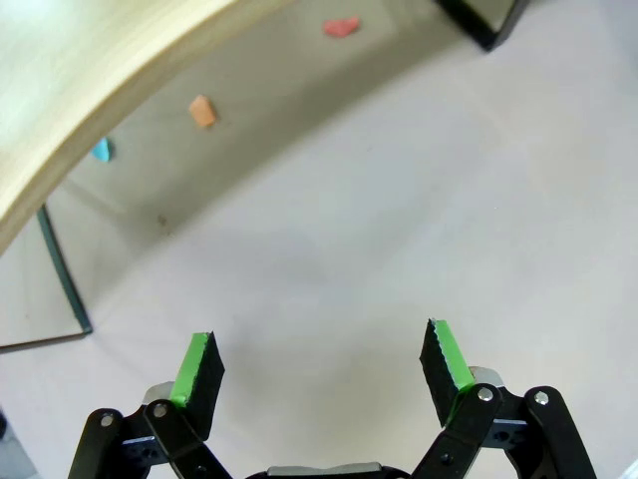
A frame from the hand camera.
Compare the depth of the thin black end leg near column 65, row 272 and the surface at column 552, row 349. Which is farther? the thin black end leg near column 65, row 272
Checking: how far is the surface at column 212, row 260 from my camera right now? 9.7 inches
Check whether the distance from the camera to the surface at column 199, row 398 exceeds 2 inches. Answer yes or no. yes
